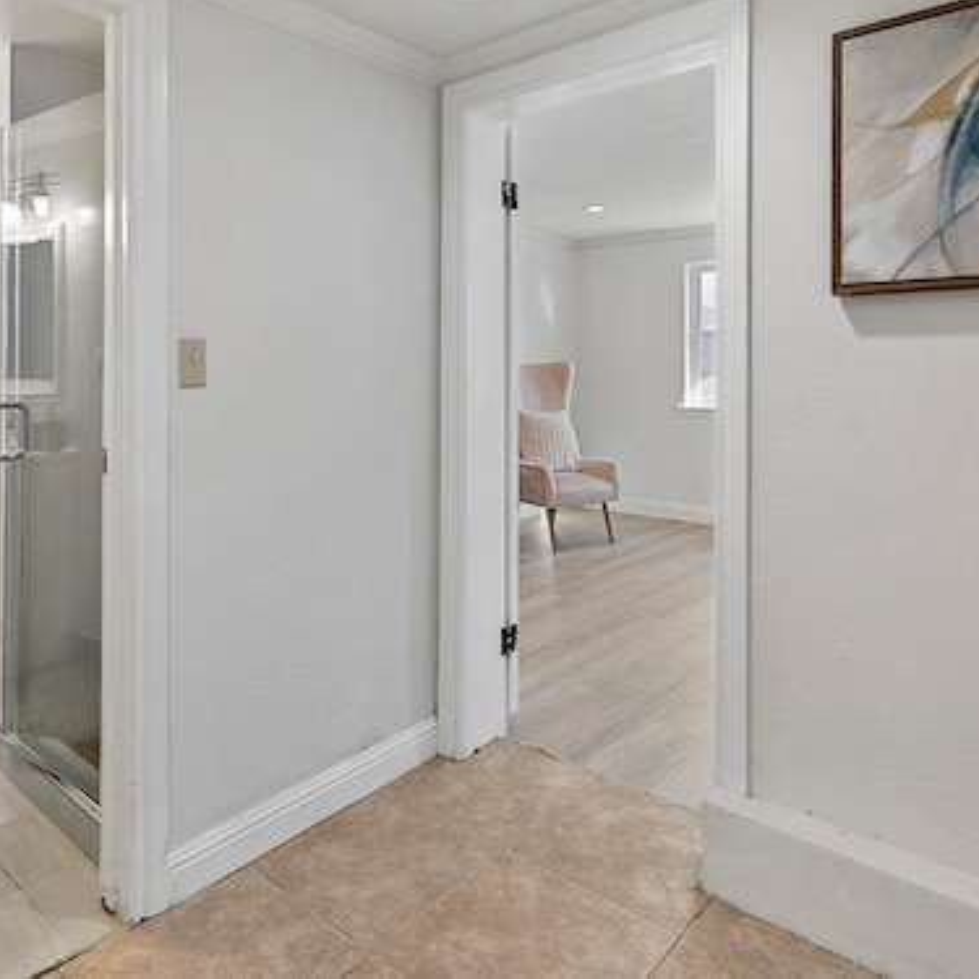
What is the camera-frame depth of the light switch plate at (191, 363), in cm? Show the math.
Opposite edges: (192, 336), (191, 390)
Actual size across the line of sight ≈ 12.7 cm
Size in pixels = √((192 - 191)² + (390 - 336)²) = 54 px
Focal length ≈ 820 px
Depth = focal length × actual size / size in pixels = 820 × 12.7 / 54 = 192.9 cm
